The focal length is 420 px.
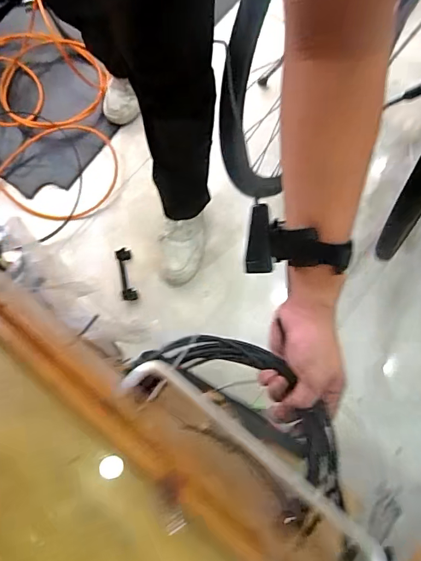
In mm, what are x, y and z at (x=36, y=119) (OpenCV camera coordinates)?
(-477, -441, 1160)

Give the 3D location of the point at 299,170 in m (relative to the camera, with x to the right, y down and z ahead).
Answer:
(0.076, -0.094, 0.363)

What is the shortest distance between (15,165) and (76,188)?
18.6cm

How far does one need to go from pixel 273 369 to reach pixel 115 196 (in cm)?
78.8

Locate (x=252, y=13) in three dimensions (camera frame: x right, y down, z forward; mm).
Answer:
(59, -374, 593)

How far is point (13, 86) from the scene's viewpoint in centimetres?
120.1

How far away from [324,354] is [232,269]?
0.671 metres

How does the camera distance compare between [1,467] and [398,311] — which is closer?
[1,467]

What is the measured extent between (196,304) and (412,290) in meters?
0.533

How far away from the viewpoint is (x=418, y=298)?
1.032m

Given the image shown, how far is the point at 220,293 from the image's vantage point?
1.049 meters

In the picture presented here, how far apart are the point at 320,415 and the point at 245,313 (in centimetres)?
59.6

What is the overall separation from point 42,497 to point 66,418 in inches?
1.26

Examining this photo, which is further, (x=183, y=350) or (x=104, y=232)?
(x=104, y=232)

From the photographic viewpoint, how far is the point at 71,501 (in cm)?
17.4

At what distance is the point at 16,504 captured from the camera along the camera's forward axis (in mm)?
173

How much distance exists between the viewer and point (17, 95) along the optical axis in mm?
1194

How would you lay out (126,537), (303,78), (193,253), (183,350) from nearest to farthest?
1. (126,537)
2. (303,78)
3. (183,350)
4. (193,253)

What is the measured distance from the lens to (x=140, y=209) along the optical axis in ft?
3.496

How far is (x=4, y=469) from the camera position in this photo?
0.582ft

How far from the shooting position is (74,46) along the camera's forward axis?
1192 mm

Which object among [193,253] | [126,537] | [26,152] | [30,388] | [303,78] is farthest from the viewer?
[26,152]

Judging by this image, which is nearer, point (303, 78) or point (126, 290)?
point (303, 78)
